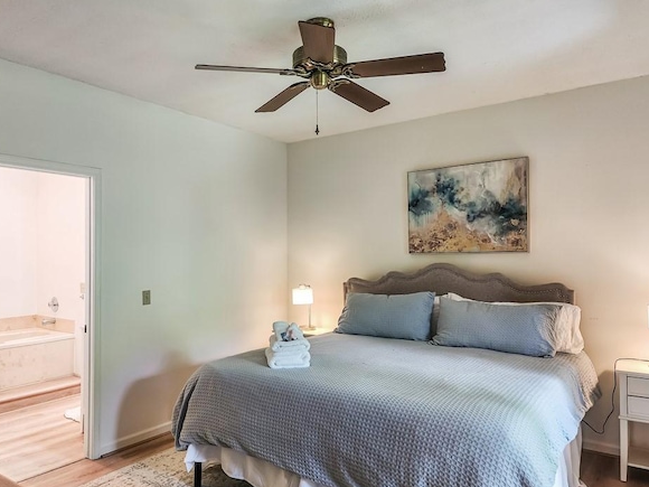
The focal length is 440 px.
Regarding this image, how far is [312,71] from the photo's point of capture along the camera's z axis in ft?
7.50

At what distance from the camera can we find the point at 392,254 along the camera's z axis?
166 inches

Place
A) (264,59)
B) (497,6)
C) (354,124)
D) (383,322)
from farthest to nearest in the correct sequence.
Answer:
(354,124) > (383,322) > (264,59) > (497,6)

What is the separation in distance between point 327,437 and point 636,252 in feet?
8.29

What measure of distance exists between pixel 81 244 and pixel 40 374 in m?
1.47

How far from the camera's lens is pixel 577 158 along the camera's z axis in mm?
3348

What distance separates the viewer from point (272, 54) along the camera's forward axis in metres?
2.68

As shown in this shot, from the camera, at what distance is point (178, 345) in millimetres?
3699

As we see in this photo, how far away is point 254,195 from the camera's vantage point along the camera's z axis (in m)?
4.52

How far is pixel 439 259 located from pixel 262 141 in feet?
7.07

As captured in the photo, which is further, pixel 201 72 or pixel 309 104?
pixel 309 104

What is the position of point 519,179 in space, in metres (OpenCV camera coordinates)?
(1.53, -0.50, 3.55)

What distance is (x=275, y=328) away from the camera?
271cm

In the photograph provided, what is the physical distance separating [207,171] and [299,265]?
145 centimetres

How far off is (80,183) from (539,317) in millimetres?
4691

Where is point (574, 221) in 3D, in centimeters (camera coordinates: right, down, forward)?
(186, -17, 335)

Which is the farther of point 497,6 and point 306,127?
point 306,127

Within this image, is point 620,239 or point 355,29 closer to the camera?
point 355,29

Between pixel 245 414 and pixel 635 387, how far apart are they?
2.34 metres

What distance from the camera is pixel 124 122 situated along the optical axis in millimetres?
3358

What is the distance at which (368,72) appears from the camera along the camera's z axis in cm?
227

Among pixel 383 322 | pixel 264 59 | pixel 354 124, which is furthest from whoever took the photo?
pixel 354 124

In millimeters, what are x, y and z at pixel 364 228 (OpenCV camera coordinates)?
(390, -143, 4404)
